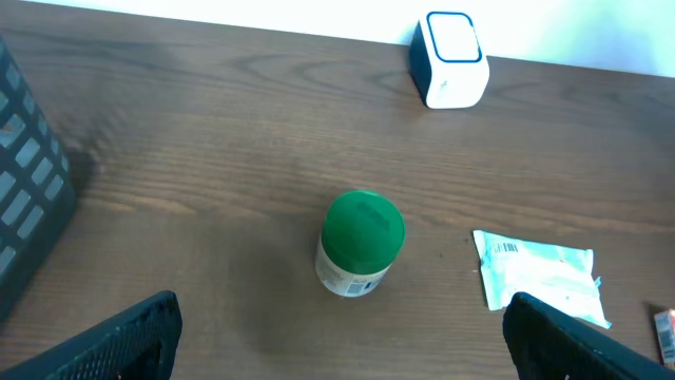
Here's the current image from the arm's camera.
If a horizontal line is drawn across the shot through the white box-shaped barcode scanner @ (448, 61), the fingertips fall below it.
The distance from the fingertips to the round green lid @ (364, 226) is 0.18 m.
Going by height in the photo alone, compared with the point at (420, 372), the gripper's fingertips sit higher.
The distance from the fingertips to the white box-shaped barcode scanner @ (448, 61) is 0.44 m.
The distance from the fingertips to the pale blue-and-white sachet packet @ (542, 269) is 0.33 m.
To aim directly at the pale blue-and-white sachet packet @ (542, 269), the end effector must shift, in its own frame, down.
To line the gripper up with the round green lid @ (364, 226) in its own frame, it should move 0.02 m to the right and 0.07 m down.
